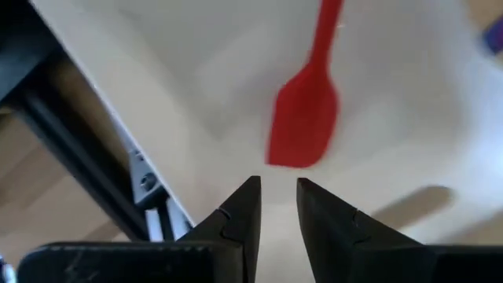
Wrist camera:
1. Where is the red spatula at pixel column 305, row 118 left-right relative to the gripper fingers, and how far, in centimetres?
right by 2.4
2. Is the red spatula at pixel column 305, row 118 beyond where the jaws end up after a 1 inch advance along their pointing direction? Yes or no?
yes
